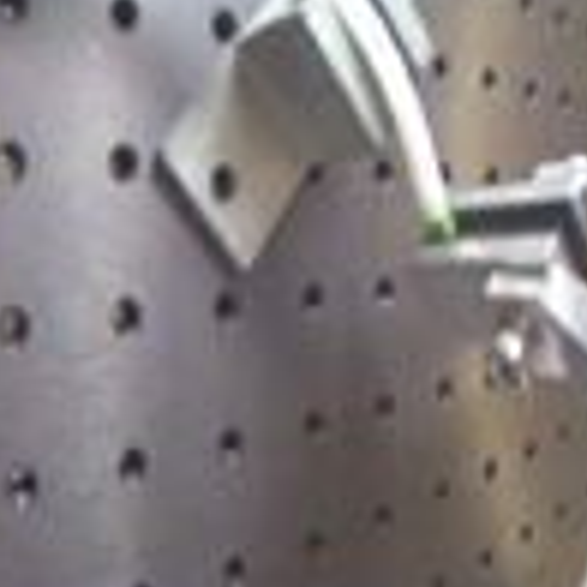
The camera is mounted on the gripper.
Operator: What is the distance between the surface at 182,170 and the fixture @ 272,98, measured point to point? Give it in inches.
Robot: roughly 1.0 inches
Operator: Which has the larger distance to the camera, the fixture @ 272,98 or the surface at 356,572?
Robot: That's the surface at 356,572.
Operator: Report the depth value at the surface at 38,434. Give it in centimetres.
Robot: Roughly 12.2 centimetres.
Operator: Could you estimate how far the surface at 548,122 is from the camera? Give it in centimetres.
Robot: Close to 22.1 centimetres.
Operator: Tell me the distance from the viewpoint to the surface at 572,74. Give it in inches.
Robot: Somewhere near 9.1 inches.
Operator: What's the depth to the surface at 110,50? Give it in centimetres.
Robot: Roughly 12.7 centimetres.
